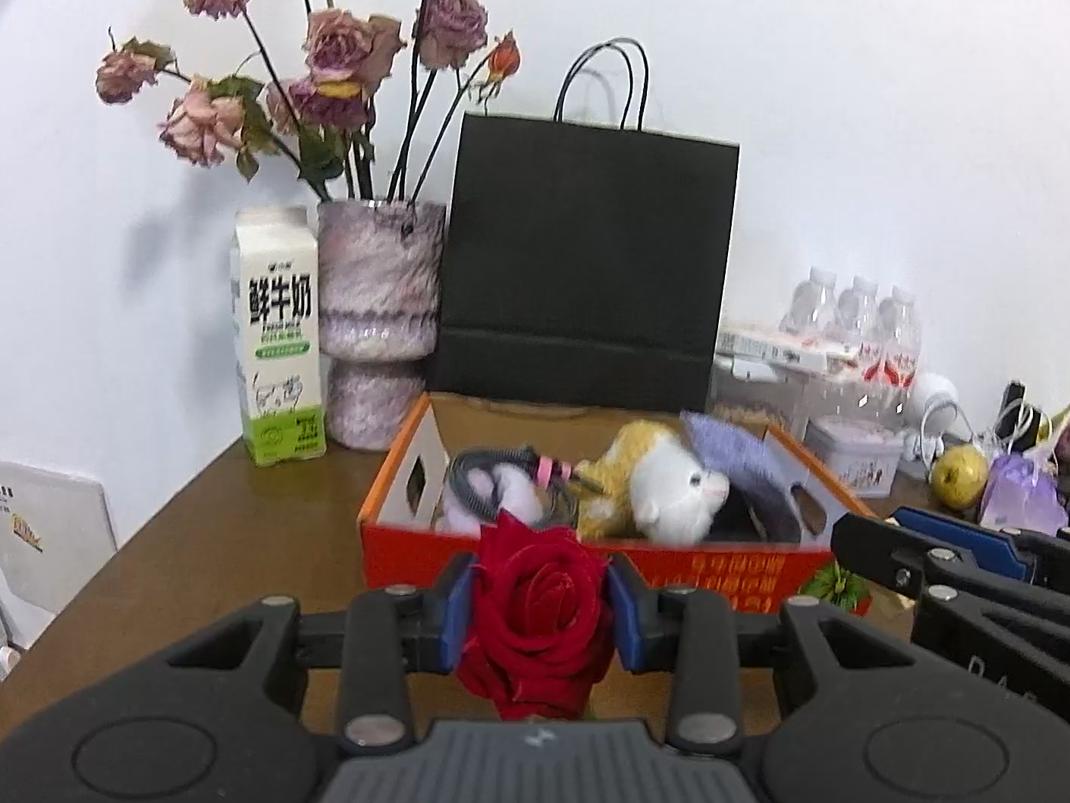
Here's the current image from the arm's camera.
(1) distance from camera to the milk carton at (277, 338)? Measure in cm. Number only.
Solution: 45.6
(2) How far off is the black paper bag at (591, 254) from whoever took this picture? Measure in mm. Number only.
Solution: 482
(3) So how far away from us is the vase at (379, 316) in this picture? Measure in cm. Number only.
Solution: 48.3
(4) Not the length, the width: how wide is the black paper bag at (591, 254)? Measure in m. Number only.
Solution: 0.253
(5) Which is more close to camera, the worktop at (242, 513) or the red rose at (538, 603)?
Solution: red rose
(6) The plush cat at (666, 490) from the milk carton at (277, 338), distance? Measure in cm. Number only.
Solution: 35.0
